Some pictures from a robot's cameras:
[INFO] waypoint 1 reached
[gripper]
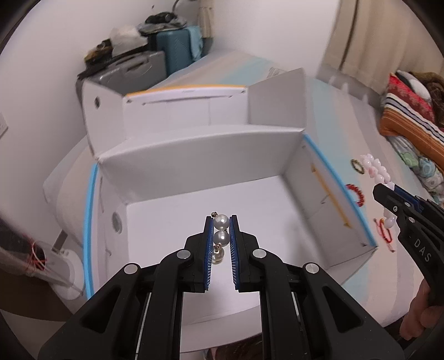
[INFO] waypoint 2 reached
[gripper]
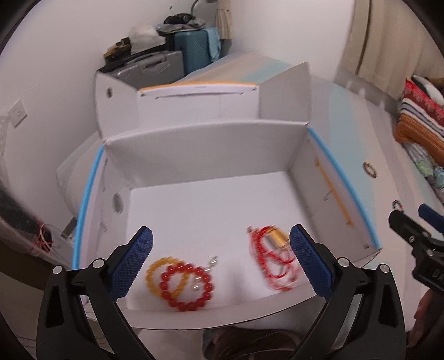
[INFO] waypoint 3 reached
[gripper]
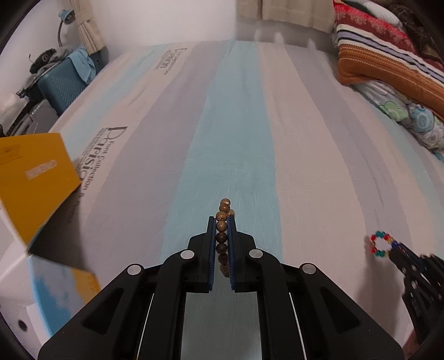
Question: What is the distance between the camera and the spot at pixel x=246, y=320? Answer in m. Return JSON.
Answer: {"value_m": 0.143}

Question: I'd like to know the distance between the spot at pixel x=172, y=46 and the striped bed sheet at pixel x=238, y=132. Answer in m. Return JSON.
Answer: {"value_m": 0.759}

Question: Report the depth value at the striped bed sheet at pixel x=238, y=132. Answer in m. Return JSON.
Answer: {"value_m": 0.312}

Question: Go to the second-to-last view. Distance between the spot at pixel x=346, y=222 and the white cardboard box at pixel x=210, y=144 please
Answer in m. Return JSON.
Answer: {"value_m": 0.234}

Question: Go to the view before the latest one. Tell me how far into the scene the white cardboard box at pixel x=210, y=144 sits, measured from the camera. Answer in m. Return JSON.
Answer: {"value_m": 0.257}

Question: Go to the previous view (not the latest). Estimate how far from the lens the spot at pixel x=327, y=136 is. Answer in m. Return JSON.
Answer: {"value_m": 0.463}

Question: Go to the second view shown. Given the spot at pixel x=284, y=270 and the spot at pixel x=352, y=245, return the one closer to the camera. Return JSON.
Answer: {"value": "spot at pixel x=352, y=245"}

